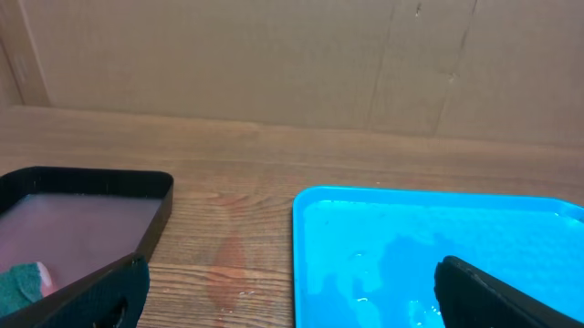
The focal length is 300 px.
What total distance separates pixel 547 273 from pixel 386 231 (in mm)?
171

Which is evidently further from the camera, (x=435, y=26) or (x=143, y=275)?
(x=435, y=26)

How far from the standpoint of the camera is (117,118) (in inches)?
22.76

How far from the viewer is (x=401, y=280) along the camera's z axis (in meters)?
0.293

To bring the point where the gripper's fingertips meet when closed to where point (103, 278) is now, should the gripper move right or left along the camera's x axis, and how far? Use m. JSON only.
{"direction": "left", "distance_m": 0.046}

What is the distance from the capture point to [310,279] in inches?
11.29

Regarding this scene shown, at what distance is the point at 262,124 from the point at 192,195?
25.6cm

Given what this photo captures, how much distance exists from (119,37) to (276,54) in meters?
0.294

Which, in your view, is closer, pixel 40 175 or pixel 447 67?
pixel 40 175

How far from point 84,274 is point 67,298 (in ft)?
0.855

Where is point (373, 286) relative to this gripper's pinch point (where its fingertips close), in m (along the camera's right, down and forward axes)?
(0.078, 0.083, 0.189)

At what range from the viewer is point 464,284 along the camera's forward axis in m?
0.081

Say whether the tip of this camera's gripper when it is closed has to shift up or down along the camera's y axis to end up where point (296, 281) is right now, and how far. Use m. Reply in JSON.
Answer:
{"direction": "down", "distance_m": 0.071}

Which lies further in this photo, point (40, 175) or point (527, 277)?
point (40, 175)

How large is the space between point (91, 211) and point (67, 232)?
0.035 meters

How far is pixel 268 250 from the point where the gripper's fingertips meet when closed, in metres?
0.232

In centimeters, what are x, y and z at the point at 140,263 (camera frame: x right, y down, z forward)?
(-4.7, 3.1, 9.1)

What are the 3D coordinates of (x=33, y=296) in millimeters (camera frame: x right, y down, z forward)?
(-200, 101, 226)

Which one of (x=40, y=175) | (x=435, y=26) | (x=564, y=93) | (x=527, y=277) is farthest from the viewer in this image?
(x=564, y=93)

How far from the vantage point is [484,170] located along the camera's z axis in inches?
19.90

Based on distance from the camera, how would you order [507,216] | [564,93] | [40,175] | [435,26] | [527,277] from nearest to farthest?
[527,277] → [40,175] → [507,216] → [435,26] → [564,93]

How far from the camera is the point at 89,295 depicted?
0.068 metres

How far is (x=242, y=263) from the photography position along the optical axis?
11.83 inches

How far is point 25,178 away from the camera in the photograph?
0.342 m

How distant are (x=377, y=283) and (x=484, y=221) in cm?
19.6

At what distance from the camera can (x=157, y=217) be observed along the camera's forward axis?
302mm

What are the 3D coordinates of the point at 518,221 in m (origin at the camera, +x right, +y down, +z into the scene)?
(0.298, 0.075, 0.388)
